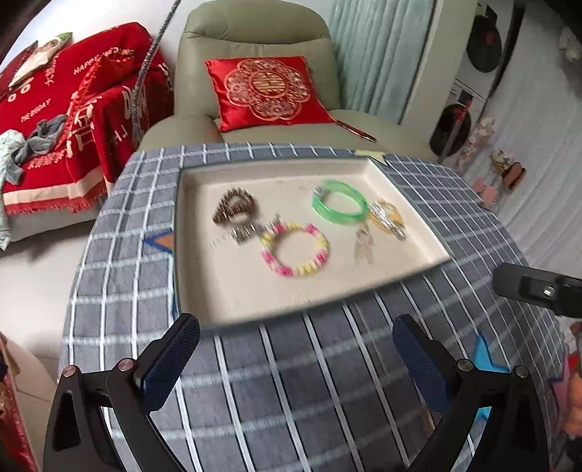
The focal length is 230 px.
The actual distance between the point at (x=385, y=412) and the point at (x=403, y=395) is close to 2.4 centimetres.
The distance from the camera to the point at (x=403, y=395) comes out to 15.0 centimetres.
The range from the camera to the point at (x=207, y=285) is 20.0 centimetres.
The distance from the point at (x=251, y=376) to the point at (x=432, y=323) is 19.0 centimetres.
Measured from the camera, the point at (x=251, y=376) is 15.4 centimetres away.
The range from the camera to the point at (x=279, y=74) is 72.9 centimetres.
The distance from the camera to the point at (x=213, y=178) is 29.4 centimetres.
